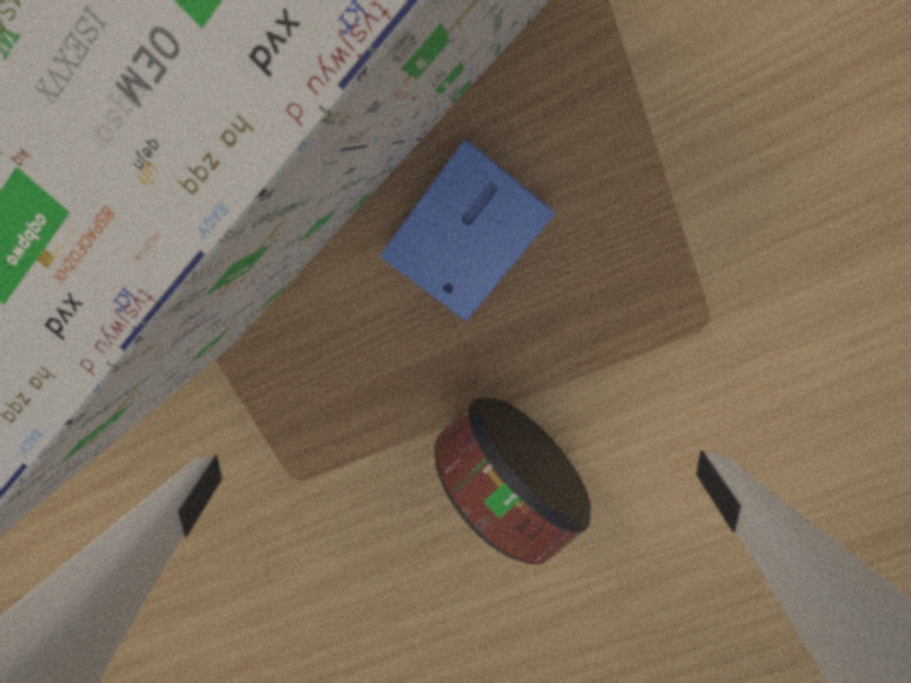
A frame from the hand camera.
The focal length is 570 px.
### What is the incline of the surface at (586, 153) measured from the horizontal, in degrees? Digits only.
0

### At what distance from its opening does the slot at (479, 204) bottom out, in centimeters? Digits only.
0.7

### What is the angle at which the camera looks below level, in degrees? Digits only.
69

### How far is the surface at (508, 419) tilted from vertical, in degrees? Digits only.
0

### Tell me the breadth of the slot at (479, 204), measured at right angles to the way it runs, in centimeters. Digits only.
0.6

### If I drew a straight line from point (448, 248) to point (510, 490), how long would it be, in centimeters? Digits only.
11.8

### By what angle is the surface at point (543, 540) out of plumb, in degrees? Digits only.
69

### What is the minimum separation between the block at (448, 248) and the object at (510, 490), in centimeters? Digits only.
4.2

